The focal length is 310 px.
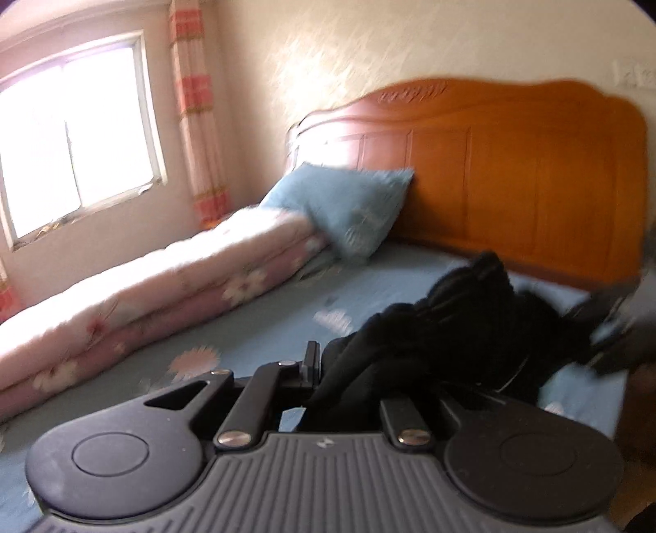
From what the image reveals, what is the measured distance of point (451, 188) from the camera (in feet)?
3.33

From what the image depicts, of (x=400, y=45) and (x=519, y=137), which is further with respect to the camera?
(x=400, y=45)

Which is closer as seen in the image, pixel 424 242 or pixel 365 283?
pixel 365 283

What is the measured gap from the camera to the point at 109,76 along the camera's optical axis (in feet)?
5.26

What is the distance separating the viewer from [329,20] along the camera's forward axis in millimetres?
1201

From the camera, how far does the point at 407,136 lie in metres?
1.11

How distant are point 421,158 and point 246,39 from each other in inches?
71.08

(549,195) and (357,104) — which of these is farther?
(357,104)

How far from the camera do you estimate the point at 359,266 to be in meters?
1.13

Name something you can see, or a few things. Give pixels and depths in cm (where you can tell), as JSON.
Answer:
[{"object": "wooden headboard", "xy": [533, 172], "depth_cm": 76.0}, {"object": "folded pink floral quilt", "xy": [144, 295], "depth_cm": 80.4}, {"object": "blue pillow", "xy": [349, 209], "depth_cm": 115.0}, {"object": "black knitted garment", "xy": [472, 320]}, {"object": "blue bed sheet", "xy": [267, 328], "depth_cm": 85.3}]

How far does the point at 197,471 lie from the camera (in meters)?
0.05

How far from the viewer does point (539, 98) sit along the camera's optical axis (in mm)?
682

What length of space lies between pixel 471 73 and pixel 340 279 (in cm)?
93.6

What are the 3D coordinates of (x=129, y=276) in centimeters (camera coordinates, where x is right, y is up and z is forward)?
(-68.4, -0.8, 87.9)

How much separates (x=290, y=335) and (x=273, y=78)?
1.78 meters

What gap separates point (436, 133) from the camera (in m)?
1.01

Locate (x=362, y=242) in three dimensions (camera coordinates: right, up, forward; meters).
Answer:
(0.123, 0.121, 1.136)

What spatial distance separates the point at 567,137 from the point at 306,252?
3.335 ft
